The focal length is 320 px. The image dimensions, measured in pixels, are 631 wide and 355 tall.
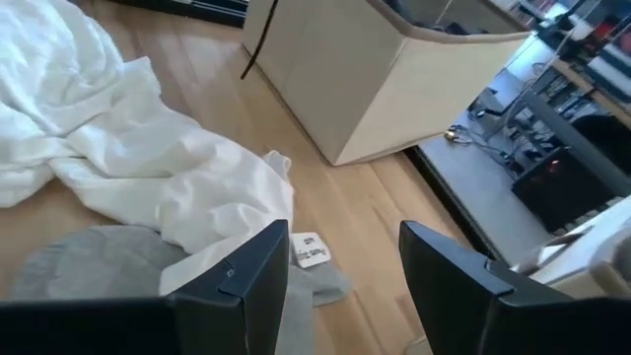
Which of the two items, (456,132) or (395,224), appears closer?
(395,224)

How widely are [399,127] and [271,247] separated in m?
0.391

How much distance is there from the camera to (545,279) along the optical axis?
0.207 m

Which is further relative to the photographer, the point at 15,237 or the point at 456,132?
the point at 456,132

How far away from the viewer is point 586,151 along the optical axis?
2.291 meters

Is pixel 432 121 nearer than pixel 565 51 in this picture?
Yes

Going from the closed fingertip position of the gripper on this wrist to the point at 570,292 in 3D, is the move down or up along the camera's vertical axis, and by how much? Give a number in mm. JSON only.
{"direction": "down", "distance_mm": 44}

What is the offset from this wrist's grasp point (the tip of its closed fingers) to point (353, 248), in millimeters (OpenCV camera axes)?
(26, 61, 255)

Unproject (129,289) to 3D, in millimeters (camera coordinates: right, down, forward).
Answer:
(-135, 79, 224)

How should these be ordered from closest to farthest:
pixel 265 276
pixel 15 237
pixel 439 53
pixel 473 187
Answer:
pixel 265 276, pixel 15 237, pixel 439 53, pixel 473 187

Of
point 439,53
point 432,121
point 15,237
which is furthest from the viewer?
point 432,121

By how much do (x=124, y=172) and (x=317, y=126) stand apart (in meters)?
0.234

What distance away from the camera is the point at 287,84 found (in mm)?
458

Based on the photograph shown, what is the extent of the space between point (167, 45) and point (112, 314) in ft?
1.646

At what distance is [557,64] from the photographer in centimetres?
257.5

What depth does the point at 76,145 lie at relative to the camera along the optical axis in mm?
267

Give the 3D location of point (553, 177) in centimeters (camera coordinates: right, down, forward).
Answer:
(176.2, -0.2, 240.0)

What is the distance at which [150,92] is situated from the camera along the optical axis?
1.139 feet

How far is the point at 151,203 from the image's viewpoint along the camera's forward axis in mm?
264

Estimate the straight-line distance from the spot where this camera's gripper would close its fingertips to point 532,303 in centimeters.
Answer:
6.1

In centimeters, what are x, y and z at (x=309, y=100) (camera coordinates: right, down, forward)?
(-1.6, -10.5, 42.8)

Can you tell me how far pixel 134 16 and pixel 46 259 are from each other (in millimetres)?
401

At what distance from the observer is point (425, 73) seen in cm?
35.5

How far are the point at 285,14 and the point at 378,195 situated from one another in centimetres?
27.4

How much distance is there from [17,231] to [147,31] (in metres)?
0.332

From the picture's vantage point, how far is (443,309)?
0.256 ft

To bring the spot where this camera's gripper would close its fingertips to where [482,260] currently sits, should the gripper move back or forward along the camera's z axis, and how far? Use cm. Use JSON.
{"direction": "back", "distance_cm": 3.4}
